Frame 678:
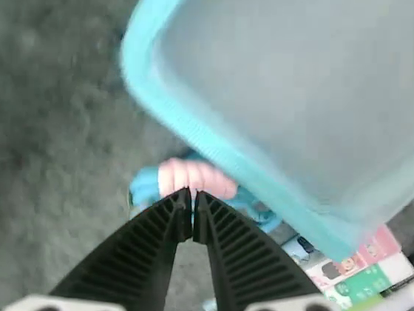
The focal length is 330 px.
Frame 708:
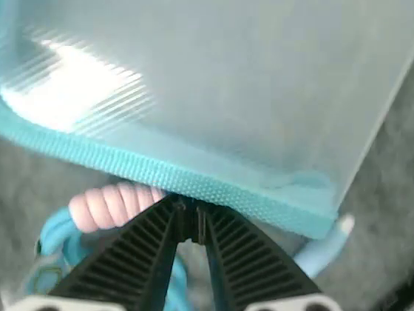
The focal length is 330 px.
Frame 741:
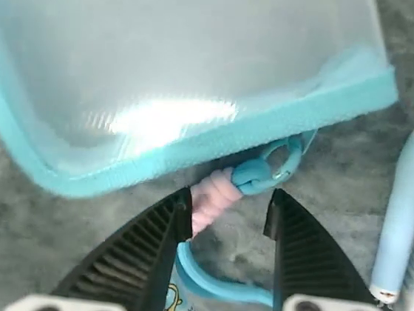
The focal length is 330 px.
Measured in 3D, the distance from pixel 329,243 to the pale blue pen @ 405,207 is 1.8in.
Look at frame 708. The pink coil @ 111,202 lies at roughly 4.8in from the camera.
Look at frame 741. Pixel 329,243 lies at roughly 3.9in from the camera.
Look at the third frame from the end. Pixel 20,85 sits 5.8in from the camera.
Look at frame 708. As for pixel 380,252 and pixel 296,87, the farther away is pixel 380,252.
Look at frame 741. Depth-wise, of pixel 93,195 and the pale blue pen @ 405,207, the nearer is the pale blue pen @ 405,207.
